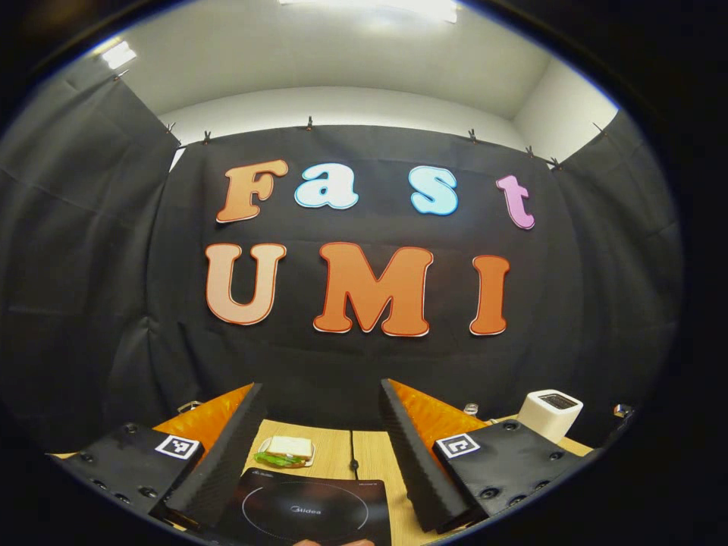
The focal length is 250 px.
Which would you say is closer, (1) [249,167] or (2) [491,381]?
(2) [491,381]

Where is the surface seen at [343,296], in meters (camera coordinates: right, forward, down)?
(-0.057, 0.663, 0.076)

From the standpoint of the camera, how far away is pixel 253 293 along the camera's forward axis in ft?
2.17

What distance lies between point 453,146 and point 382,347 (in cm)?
91.8

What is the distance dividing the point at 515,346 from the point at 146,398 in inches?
48.49

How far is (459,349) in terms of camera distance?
636 mm

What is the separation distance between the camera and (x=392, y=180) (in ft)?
2.51

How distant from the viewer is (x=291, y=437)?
1.500 feet

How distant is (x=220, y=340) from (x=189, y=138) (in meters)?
1.26

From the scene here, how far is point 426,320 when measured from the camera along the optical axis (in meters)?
0.65

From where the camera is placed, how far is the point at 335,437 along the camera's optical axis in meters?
0.53

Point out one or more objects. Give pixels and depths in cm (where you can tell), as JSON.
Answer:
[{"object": "white toaster", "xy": [550, 414]}, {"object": "sandwich", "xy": [285, 449], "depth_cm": 39.0}, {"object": "cooktop", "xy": [305, 509]}]

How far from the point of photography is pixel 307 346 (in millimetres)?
648

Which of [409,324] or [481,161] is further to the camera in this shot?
[481,161]

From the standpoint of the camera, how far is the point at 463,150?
2.706 feet

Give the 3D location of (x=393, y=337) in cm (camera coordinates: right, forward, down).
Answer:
(8.7, 65.0, 20.2)

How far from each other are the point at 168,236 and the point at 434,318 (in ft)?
3.10
